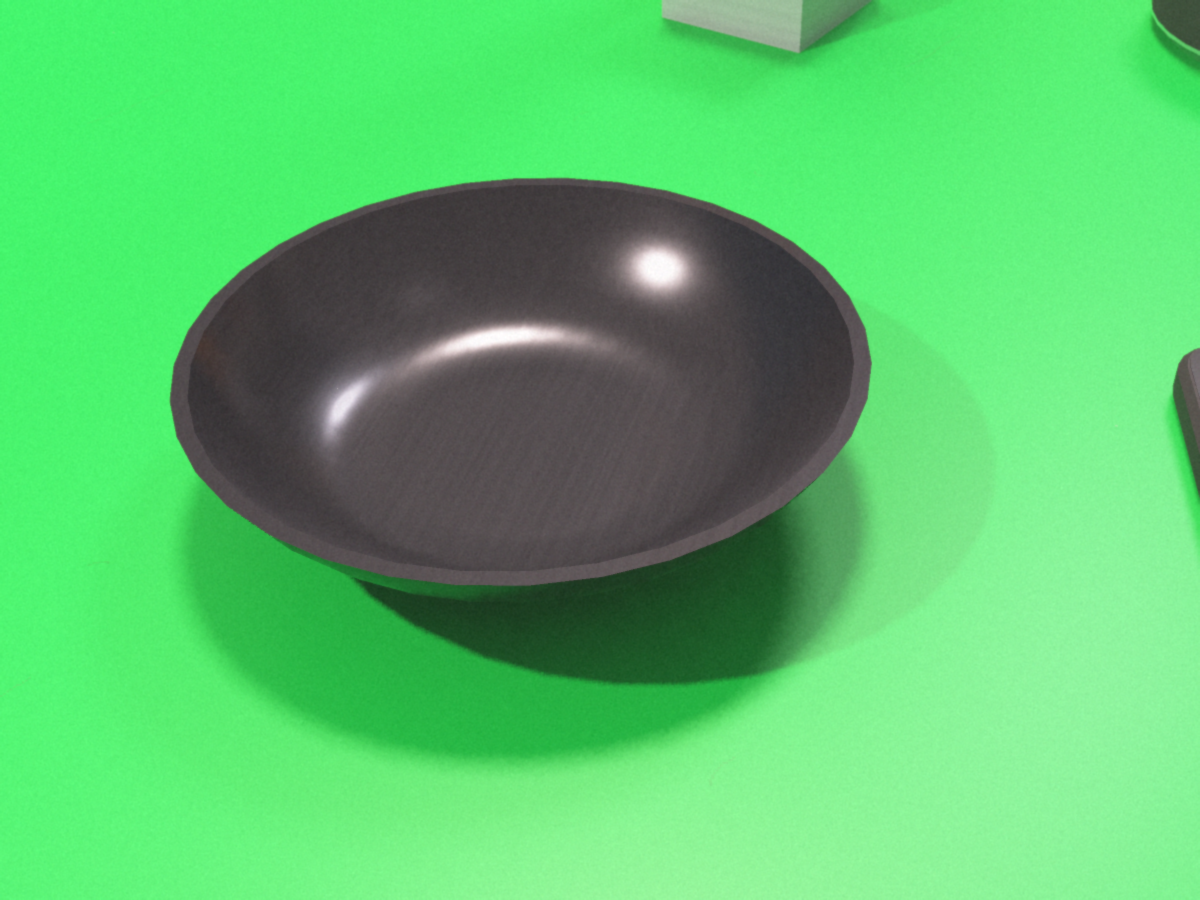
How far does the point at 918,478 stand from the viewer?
0.925 ft

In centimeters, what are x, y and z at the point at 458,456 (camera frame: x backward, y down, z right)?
(-28.4, 0.1, -2.6)

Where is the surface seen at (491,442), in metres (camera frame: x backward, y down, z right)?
(-0.287, -0.001, -0.020)

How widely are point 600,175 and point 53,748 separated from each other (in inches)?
7.64

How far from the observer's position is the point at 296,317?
29.7 cm

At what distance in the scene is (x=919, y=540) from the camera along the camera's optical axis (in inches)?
10.59

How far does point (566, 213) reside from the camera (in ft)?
1.039

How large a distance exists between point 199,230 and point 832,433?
17.4 cm

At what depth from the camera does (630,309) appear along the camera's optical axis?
31.1 centimetres

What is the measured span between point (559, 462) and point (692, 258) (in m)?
0.055

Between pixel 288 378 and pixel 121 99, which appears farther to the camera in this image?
pixel 121 99

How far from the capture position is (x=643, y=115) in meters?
0.397

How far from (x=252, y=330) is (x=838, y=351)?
10.7cm

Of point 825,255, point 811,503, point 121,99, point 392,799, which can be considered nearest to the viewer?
point 392,799

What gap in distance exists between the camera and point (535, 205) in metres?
0.317

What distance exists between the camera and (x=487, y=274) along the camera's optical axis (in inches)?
12.43

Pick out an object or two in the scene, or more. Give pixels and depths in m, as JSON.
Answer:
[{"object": "bowl", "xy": [521, 387], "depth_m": 0.300}]

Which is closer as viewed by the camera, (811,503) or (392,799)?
(392,799)
